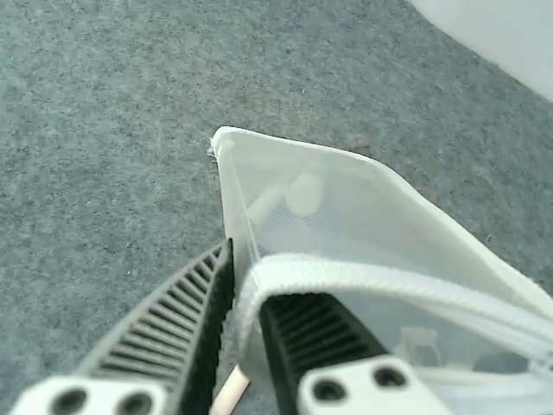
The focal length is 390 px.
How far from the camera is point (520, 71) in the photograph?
1.405 ft

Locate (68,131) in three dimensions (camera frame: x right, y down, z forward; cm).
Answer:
(-15.4, -5.9, 29.1)

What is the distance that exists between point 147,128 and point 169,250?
0.338ft

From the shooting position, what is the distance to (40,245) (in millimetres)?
255

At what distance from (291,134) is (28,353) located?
0.838ft

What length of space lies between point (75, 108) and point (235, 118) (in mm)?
127

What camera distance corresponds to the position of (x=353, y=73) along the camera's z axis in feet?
1.301

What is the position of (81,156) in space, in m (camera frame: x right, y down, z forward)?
(-0.142, -0.040, 0.286)

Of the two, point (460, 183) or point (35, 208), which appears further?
point (460, 183)

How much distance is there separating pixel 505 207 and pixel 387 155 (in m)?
0.121

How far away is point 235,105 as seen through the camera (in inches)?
13.90

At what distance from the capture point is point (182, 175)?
0.311 m

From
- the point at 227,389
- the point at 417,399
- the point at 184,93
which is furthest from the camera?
the point at 184,93

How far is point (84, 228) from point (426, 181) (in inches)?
11.42

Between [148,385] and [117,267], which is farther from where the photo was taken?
[117,267]

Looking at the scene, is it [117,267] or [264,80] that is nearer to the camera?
[117,267]

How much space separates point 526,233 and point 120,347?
382 mm

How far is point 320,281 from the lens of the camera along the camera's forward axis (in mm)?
103

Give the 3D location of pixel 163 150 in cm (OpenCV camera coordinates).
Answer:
(-9.0, -4.8, 31.2)

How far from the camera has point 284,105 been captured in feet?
1.200

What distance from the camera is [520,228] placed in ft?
1.184

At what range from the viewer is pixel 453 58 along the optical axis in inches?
16.73

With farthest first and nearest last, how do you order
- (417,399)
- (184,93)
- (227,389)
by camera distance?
(184,93) > (227,389) > (417,399)
